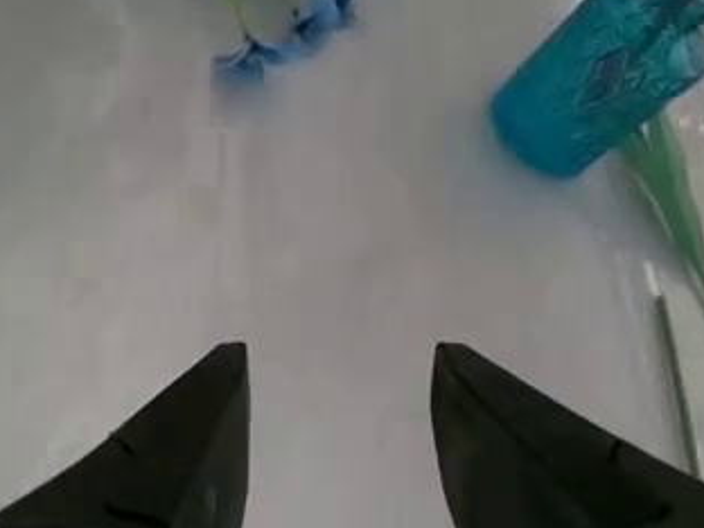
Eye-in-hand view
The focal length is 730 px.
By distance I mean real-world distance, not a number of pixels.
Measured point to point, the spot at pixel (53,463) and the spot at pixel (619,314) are 27 cm apart.
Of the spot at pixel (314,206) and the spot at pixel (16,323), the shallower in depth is the spot at pixel (16,323).
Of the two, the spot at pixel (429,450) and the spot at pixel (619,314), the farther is the spot at pixel (619,314).
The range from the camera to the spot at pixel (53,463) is 21 cm.
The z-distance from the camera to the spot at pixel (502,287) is 34 cm.
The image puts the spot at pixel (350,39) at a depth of 37 cm.
